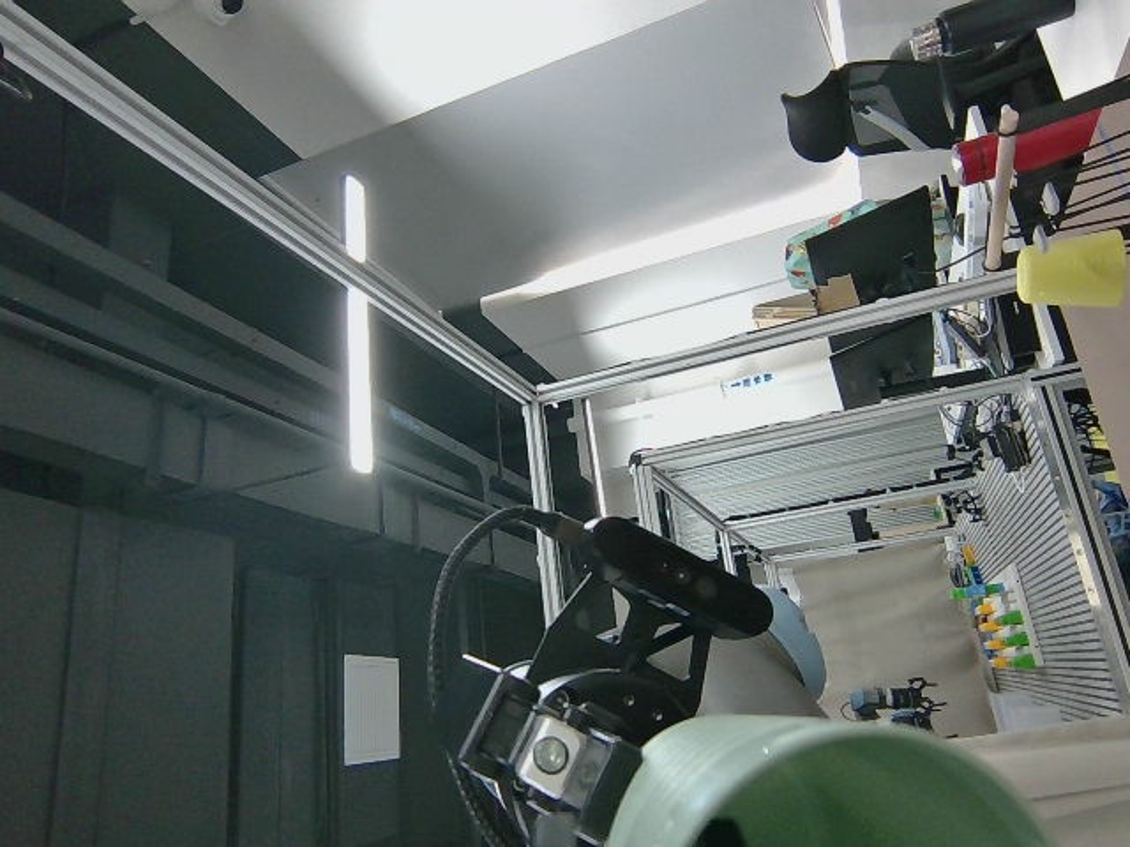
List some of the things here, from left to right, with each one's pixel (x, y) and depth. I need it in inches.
black plastic object: [636, 560], 13.4 in
red cup: [975, 159], 45.6 in
black plastic object: [1009, 443], 76.9 in
yellow cup: [1090, 270], 30.4 in

